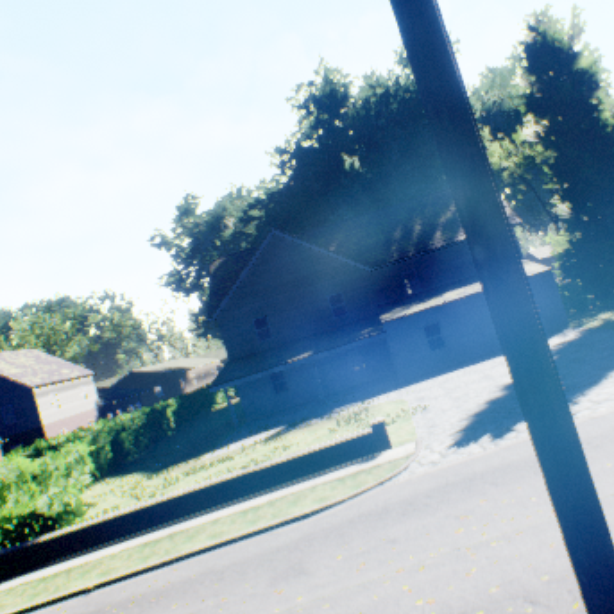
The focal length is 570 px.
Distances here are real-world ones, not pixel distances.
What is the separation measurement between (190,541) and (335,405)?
16.8 metres

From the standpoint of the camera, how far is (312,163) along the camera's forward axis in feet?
174

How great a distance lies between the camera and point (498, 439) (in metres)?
14.2

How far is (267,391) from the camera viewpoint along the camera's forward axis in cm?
3803

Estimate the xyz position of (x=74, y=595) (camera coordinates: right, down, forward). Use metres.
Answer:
(-5.07, 6.48, 14.69)

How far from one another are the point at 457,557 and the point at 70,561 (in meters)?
12.6

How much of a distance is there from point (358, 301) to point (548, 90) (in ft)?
56.8

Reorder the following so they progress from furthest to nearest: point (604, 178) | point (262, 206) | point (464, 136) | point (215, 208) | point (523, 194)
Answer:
point (215, 208)
point (523, 194)
point (262, 206)
point (604, 178)
point (464, 136)

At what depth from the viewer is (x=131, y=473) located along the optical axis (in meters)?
32.2

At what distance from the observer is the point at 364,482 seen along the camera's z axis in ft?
48.1

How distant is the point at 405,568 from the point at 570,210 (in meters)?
22.3

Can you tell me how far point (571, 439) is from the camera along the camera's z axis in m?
2.48

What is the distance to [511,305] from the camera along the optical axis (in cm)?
251

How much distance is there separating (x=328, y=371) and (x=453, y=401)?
16851mm

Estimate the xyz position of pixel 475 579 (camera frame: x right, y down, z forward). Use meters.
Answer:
(2.44, 3.88, 8.15)

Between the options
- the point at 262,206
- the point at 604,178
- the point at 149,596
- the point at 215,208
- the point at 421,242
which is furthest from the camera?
the point at 215,208

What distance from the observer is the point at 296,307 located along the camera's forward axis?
124ft

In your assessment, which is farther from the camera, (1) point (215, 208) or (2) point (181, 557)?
(1) point (215, 208)

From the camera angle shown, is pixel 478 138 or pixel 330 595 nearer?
pixel 478 138

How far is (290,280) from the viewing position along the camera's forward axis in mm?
37895

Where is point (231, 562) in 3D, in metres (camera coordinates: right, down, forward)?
(-1.43, 5.30, 12.83)

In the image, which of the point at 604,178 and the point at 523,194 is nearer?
the point at 604,178

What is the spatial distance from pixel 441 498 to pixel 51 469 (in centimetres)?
2274
